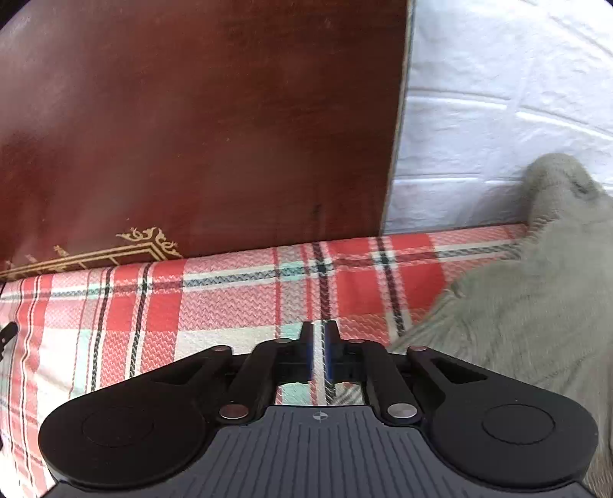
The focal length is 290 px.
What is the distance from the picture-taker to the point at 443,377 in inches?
2.54

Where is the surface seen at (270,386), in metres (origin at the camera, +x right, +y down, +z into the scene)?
(-0.013, 0.034, 0.067)

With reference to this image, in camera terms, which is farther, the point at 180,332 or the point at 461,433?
the point at 180,332

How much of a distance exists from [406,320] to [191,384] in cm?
16.1

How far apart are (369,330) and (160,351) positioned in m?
0.154

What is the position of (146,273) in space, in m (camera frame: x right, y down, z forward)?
(-0.150, 0.018, 0.215)

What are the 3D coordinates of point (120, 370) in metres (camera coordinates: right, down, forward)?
(-0.158, 0.093, 0.171)

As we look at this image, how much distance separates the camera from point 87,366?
0.564ft

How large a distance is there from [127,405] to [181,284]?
17.4cm

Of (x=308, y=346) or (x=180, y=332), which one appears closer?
(x=308, y=346)

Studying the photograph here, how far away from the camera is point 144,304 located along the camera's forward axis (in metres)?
0.201

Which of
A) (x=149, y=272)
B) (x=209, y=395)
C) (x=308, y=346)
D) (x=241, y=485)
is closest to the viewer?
(x=241, y=485)

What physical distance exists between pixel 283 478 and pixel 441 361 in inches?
2.18

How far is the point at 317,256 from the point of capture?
0.711 feet

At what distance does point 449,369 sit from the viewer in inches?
2.75

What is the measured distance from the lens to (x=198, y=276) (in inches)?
8.36

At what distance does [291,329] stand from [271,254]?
0.063 m

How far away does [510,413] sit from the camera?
0.152 feet

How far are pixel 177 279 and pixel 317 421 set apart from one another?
197 mm

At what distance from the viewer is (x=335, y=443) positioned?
0.151 ft

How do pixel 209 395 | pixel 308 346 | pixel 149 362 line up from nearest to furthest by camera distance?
pixel 209 395 < pixel 308 346 < pixel 149 362

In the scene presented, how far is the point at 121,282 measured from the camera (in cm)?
21.2
